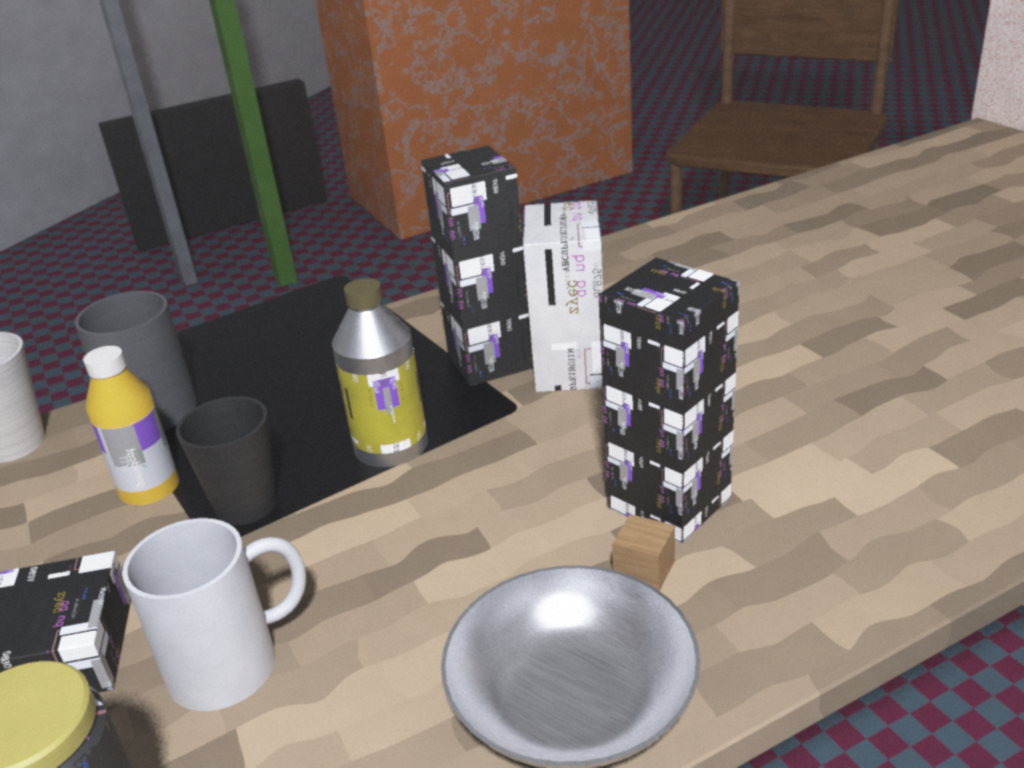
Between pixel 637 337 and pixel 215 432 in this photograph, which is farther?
pixel 215 432

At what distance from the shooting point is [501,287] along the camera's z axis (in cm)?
95.3

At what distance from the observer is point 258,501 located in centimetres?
83.9

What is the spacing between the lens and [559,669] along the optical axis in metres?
0.68

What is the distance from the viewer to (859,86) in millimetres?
4102

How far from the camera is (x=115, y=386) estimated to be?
0.83 metres

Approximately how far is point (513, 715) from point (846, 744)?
1.06 metres

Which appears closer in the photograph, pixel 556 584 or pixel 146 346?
pixel 556 584

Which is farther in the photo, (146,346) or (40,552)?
(146,346)

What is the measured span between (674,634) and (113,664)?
39.2cm

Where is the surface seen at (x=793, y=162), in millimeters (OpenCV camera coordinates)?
(633, -498, 2276)

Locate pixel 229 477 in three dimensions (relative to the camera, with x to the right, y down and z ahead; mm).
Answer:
(-226, 75, 810)

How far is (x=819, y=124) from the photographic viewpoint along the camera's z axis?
8.087 ft

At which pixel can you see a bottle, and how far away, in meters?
[128,429], 0.840 meters

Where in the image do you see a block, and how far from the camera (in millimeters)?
(645, 550), 727 millimeters

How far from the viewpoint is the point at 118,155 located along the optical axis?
123.91 inches

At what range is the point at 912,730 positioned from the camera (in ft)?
5.06

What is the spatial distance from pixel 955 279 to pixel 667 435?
20.99 inches

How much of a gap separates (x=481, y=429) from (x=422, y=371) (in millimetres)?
125
